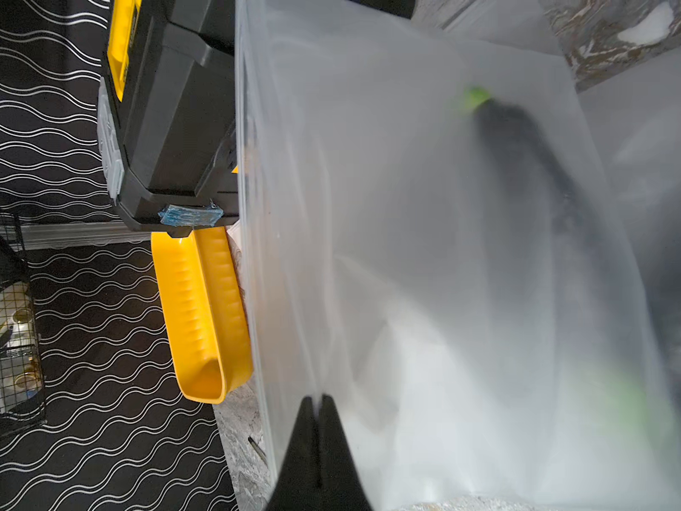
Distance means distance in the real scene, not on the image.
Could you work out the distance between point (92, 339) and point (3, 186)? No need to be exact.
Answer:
approx 33 centimetres
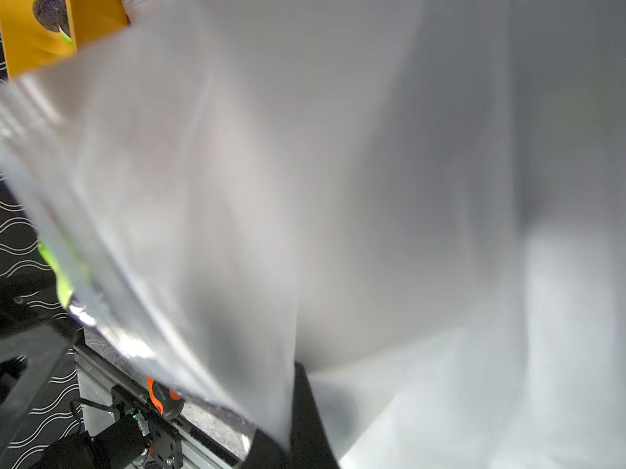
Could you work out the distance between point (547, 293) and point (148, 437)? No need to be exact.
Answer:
approx 54 centimetres
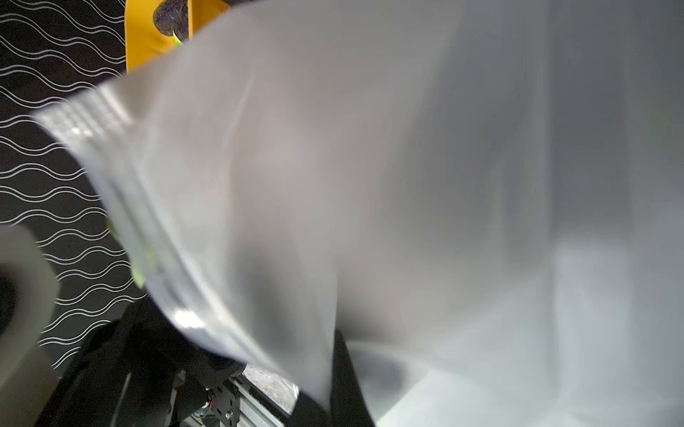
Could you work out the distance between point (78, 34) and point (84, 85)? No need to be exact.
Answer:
approx 9 centimetres
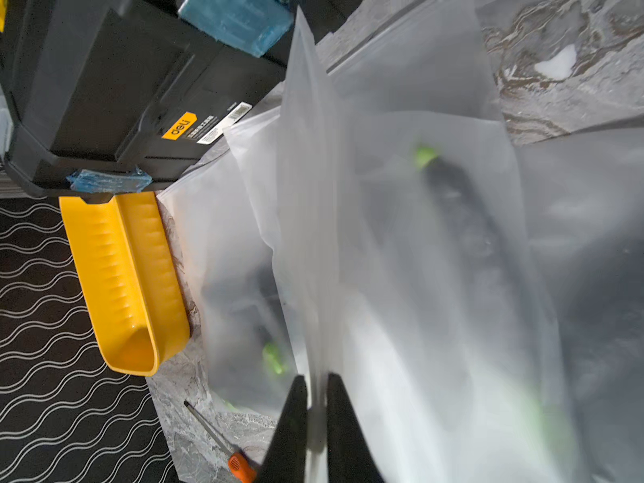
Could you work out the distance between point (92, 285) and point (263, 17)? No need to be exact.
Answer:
approx 60 centimetres
